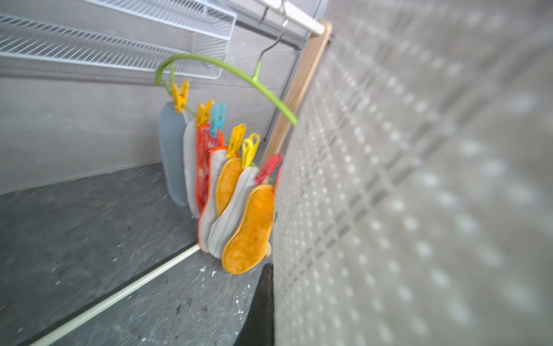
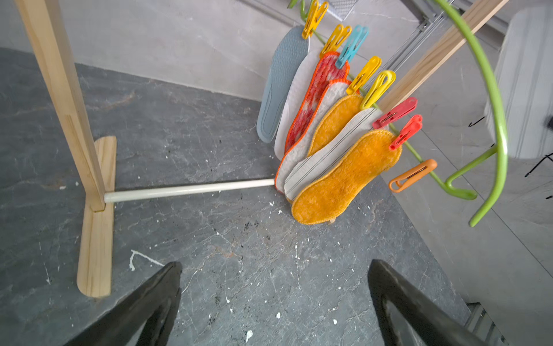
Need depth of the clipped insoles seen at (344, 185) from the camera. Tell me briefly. That's 12.5 inches.
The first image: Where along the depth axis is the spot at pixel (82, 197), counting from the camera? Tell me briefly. Somewhere near 16.6 inches.
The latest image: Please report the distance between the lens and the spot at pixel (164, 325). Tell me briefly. 3.3 inches from the camera.
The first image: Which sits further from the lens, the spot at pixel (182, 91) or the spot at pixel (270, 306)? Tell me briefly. The spot at pixel (182, 91), by depth.
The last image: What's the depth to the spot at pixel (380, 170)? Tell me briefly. It's roughly 11.3 inches from the lens.
